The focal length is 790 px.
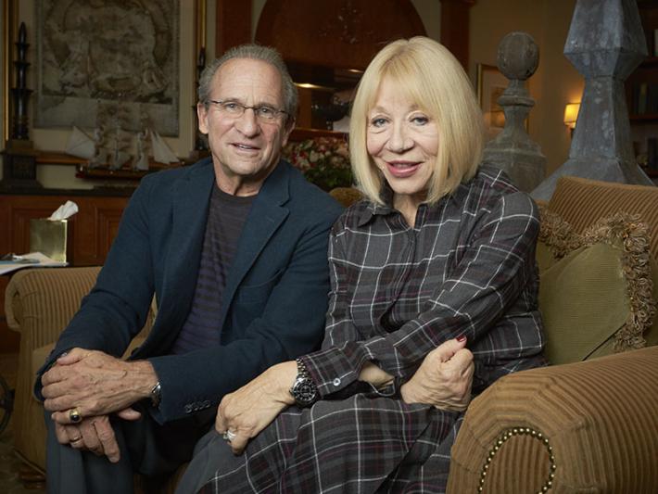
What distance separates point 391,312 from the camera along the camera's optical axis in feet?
5.39

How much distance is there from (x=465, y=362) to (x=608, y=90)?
1761 mm

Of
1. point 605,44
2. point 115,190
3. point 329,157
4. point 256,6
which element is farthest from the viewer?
point 256,6

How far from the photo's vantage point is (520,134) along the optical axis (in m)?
3.03

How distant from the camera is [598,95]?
9.32 ft

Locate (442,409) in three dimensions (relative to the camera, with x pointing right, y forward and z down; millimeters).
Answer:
(209, 1446, 298)

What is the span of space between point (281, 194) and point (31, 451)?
123 centimetres

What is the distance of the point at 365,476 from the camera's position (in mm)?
1310

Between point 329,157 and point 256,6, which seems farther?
point 256,6

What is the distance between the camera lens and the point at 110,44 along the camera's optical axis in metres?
5.79

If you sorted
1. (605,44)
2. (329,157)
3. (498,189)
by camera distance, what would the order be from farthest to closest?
(329,157)
(605,44)
(498,189)

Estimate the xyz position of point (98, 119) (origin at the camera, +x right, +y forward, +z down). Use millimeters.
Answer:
(-1666, 5695, -925)

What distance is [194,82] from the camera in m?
6.11

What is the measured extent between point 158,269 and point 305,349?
43 cm

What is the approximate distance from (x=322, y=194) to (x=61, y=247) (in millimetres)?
1396

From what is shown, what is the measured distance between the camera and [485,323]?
1.50 metres

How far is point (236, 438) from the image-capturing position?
1.45 m

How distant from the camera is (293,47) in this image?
676 cm

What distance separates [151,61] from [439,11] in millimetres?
3022

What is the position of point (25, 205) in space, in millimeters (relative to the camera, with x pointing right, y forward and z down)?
(-1968, 5105, -270)

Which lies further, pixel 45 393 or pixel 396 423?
pixel 45 393

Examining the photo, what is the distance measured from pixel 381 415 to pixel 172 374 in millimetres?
489

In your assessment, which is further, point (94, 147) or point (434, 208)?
point (94, 147)
